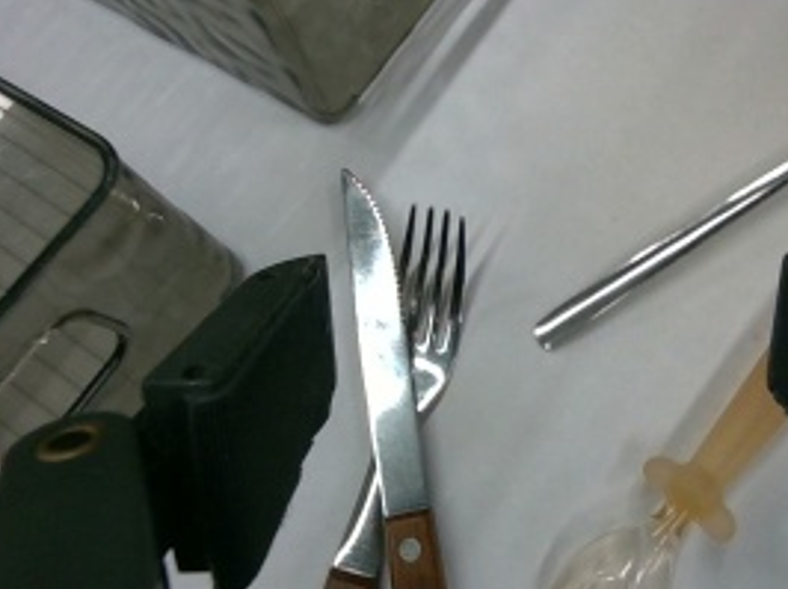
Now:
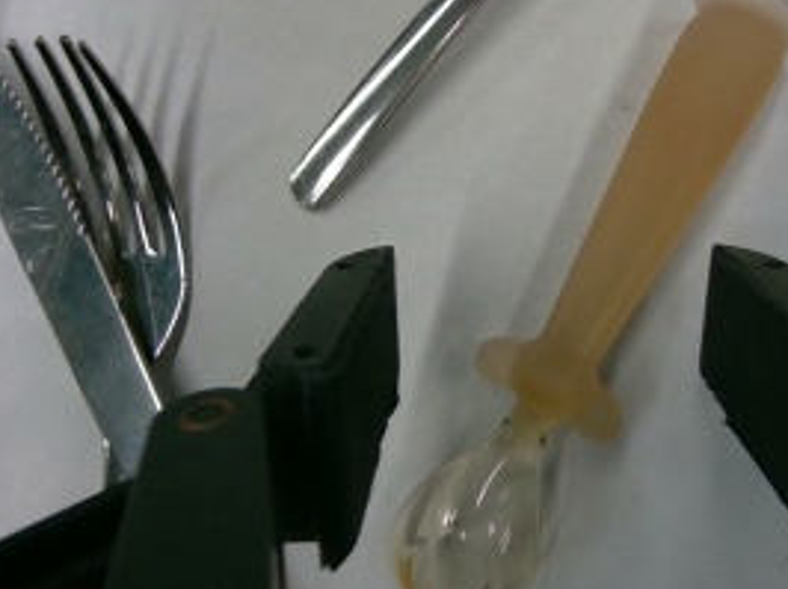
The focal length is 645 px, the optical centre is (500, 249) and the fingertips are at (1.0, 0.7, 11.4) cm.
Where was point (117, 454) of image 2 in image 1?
[382, 475]
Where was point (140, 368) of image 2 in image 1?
[411, 416]
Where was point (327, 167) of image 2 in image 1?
[560, 324]
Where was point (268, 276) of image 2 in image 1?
[504, 381]
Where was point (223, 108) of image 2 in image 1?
[502, 271]
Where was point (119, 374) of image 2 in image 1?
[397, 416]
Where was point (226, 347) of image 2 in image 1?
[464, 422]
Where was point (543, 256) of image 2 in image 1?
[687, 415]
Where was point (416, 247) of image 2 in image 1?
[607, 388]
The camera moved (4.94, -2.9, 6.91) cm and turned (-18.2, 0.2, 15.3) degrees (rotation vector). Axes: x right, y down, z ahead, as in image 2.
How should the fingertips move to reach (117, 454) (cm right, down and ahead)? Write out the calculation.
In image 1: (382, 475)
Lens distortion: small
With the camera's turn undone = (382, 475) rotated by (18.2, -0.2, -15.3) degrees = (421, 285)
Shift in x = 421 - 117 = 304 px
Pixels from centre = 421 - 500 = -79 px
Depth = (focal length * move right - pixels from centre * move ahead) / shift = (645 * 4.94 - (-79) * 6.91) / 304 = (3186.3 - (-545.89)) / 304 = 3732.19 / 304 = 12.3 cm
Right of the camera = (x - centre x) * depth / focal length = (117 - 500) * 12.3 / 645 = -7.3 cm
Down from the camera = (y - centre y) * depth / focal length = (454 - 249) * 12.3 / 645 = 3.9 cm
From the fingertips = (right, down, depth) - fingertips = (-7.3, 3.9, 12.3) - (1.0, 0.7, 11.4) = (-8.3, 3.2, 0.9) cm
Between the fingers? no
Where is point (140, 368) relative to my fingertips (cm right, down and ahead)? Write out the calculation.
In image 1: (411, 416)
Lens distortion: small
With the camera's turn undone = (411, 416) rotated by (18.2, -0.2, -15.3) degrees = (431, 227)
Shift in x = 431 - 140 = 291 px
Pixels from centre = 431 - 500 = -69 px
Depth = (focal length * move right - pixels from centre * move ahead) / shift = (645 * 4.94 - (-69) * 6.91) / 291 = (3186.3 - (-476.79)) / 291 = 3663.09 / 291 = 12.6 cm
Right of the camera = (x - centre x) * depth / focal length = (140 - 500) * 12.6 / 645 = -7.0 cm
Down from the camera = (y - centre y) * depth / focal length = (368 - 249) * 12.6 / 645 = 2.3 cm
From the fingertips = (right, down, depth) - fingertips = (-7.0, 2.3, 12.6) - (1.0, 0.7, 11.4) = (-8.0, 1.6, 1.2) cm
Between the fingers? no
